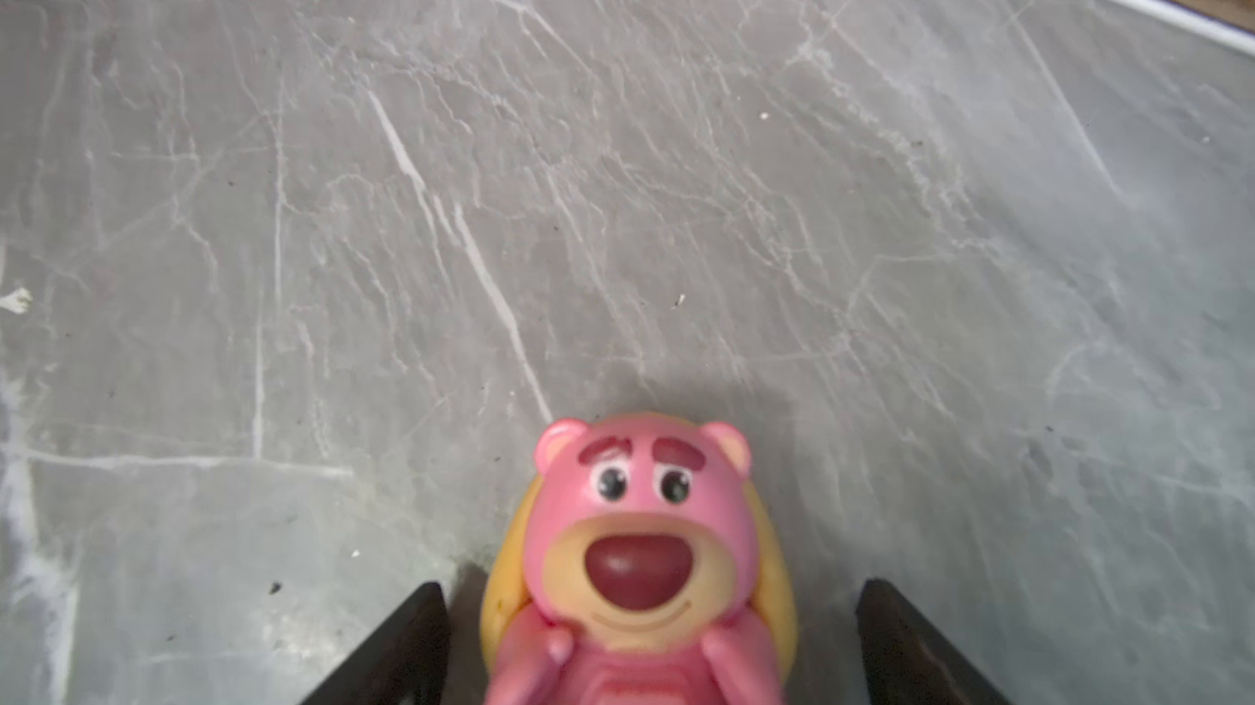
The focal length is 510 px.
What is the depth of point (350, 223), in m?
0.12
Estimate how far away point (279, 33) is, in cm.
13.9
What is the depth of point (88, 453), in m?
0.11
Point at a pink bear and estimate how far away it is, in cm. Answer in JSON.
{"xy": [635, 585], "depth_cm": 7.4}
